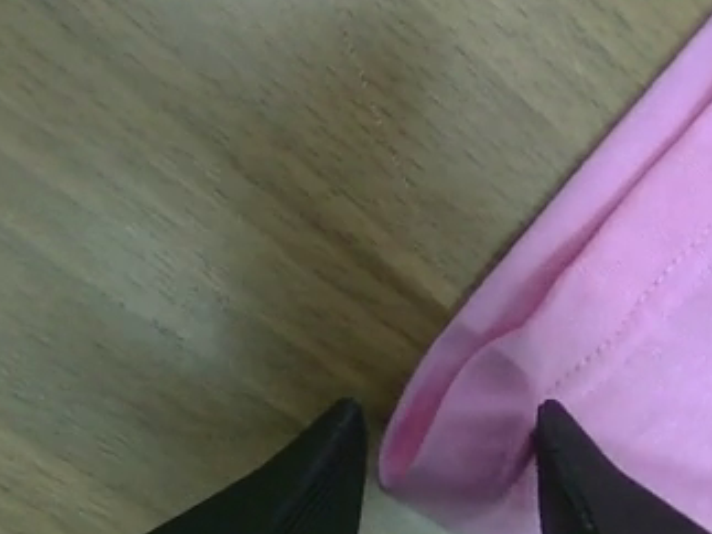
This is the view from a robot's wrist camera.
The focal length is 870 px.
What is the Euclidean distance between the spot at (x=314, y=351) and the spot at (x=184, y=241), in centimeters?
2.8
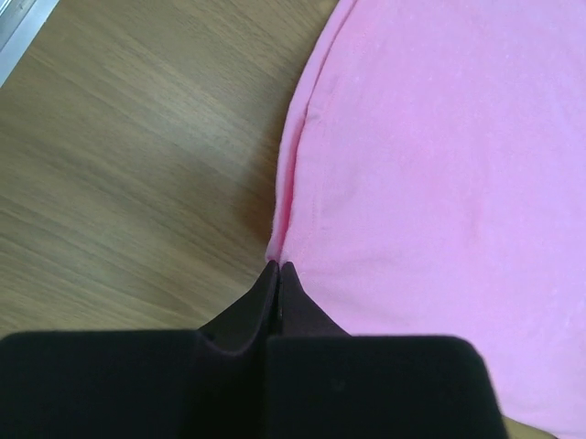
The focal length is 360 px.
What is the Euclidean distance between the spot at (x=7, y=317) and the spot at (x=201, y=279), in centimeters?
11.0
